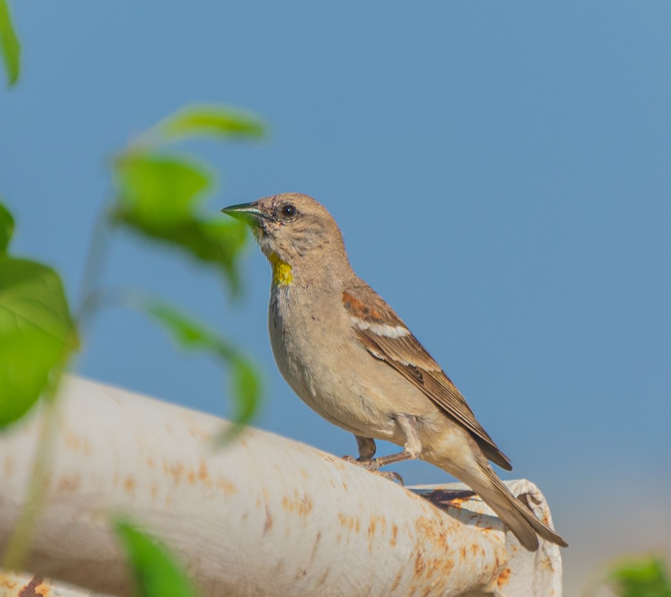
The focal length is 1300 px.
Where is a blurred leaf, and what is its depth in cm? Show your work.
Location: (175, 209)
Endpoints: (116, 161), (238, 276)
Span in pixels = sqrt((238 - 116)^2 + (276 - 161)^2) = 168 px
Actual span ≈ 4.5 cm
Distance from the camera = focal length * actual span / span in pixels = 1300 * 4.5 / 168 = 34.8 cm
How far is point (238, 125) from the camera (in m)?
0.349
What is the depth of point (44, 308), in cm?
35.7
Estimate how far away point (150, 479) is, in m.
0.427
